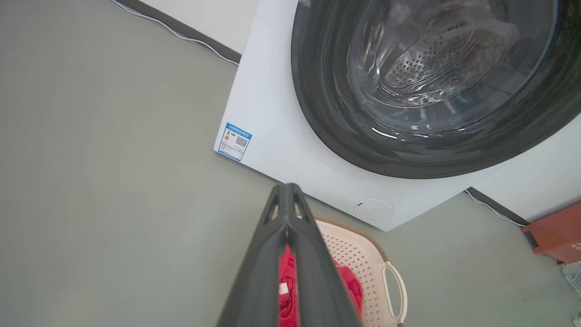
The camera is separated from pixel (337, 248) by 46.4 cm.
